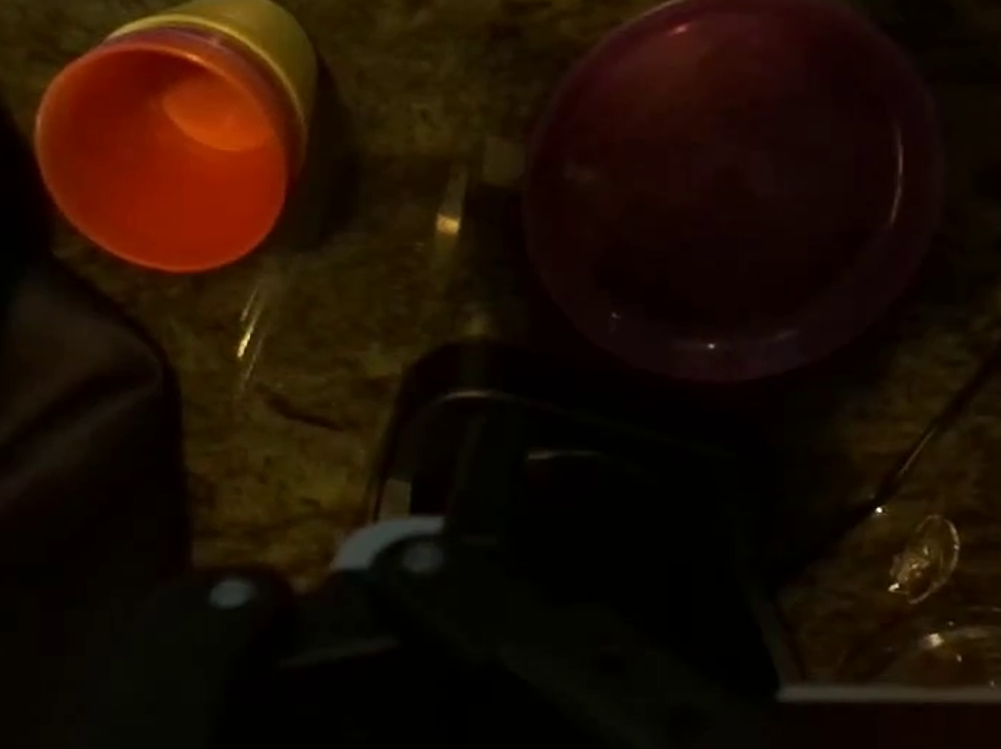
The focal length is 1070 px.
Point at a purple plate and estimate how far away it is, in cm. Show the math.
Location: (737, 182)
Opposite edges: (524, 225), (938, 147)
Size in the image = √((938 − 524)² + (225 − 147)²) = 421 px
Actual size ≈ 19.0 cm
Depth = focal length × actual size / size in the image = 1070 × 19.0 / 421 = 48.3 cm
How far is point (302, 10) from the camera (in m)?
0.444
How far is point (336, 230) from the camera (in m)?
0.497
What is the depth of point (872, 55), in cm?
45.9
